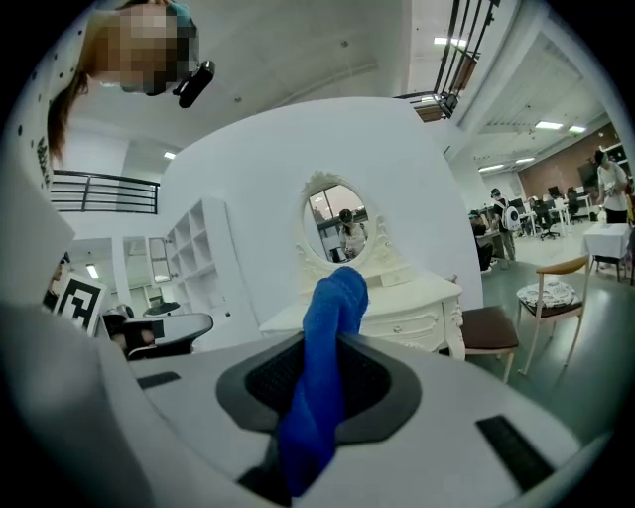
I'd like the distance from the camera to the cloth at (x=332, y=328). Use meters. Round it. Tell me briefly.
The depth is 0.10m.
